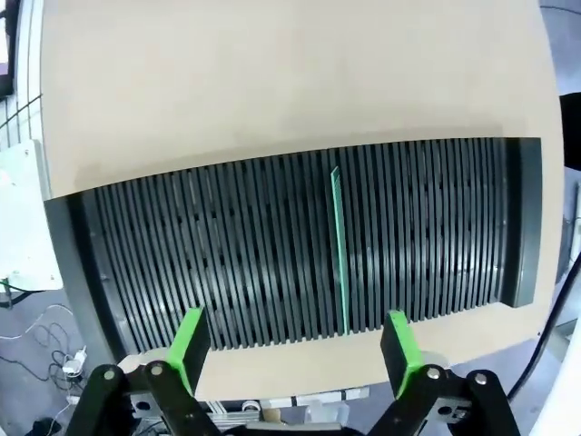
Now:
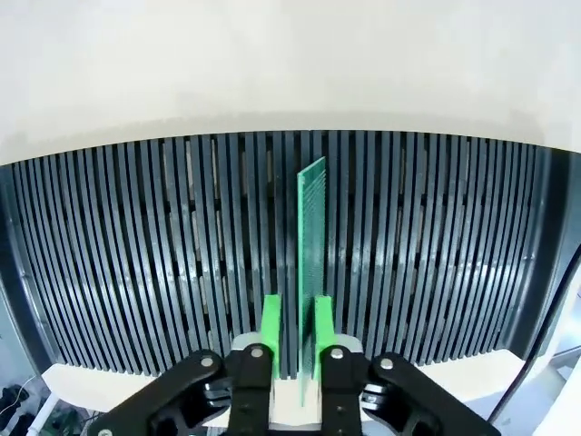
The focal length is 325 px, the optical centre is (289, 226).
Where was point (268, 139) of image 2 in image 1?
[299, 158]
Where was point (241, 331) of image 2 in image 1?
[289, 302]
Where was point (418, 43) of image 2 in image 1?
[395, 78]
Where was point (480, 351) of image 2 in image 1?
[477, 304]
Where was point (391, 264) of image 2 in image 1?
[394, 238]
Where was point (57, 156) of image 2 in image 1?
[139, 180]
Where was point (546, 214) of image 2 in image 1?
[509, 190]
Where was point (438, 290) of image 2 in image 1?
[431, 258]
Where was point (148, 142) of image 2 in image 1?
[214, 166]
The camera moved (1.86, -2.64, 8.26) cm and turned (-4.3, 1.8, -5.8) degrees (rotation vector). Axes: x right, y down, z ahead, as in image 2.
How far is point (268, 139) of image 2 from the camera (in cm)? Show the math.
In image 1: (299, 158)
Lens distortion: small
Corrected for the turn = (299, 158) rotated by (4.3, -1.8, 5.8) degrees = (297, 133)
Shift in x = 297 − 268 = 29 px
Pixels from centre = 297 − 289 = 8 px
Depth = (focal length × move right − pixels from centre × move ahead) ÷ shift = (325 × 1.86 − 8 × 8.26) ÷ 29 = (604.5 − 66.08) ÷ 29 = 538.42 ÷ 29 = 18.6 cm
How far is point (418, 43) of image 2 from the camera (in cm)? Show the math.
In image 1: (395, 78)
Lens distortion: too large to triangulate
Depth ≈ 18.1 cm
